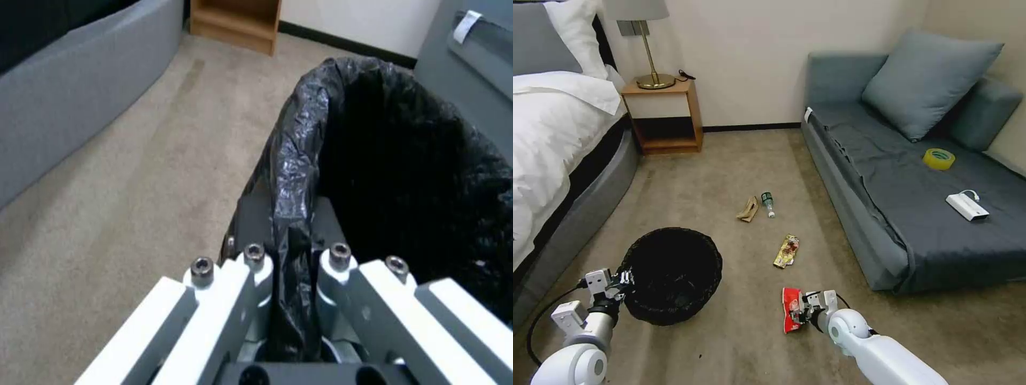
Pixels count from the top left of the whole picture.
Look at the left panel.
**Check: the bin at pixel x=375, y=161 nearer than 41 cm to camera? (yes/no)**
Yes.

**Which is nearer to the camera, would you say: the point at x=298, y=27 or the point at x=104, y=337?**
The point at x=104, y=337.

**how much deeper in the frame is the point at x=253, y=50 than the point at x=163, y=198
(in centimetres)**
64.2 cm.

